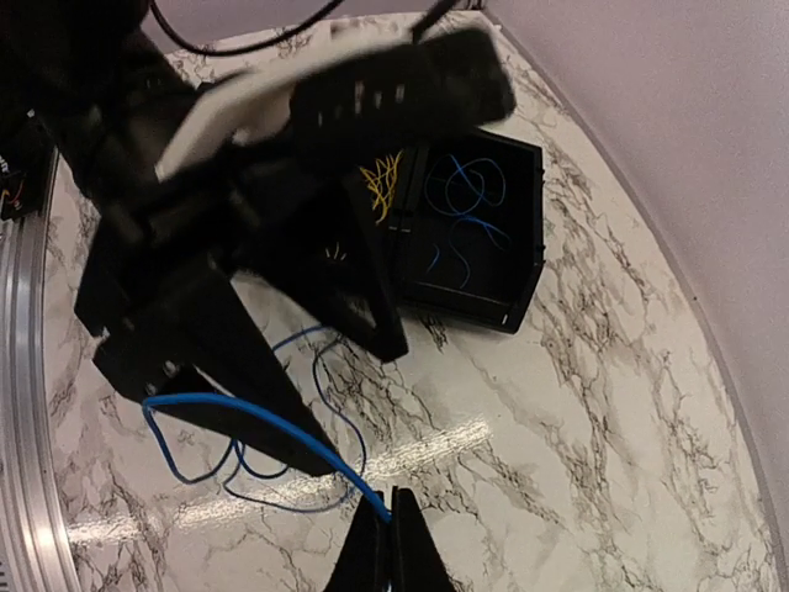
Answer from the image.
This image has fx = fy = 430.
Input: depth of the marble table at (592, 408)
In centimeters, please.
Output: about 36.2 centimeters
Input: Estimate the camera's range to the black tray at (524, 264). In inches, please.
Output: about 13.7 inches
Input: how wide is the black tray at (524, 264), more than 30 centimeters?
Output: no
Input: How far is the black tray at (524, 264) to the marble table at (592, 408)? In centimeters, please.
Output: about 15.6 centimeters
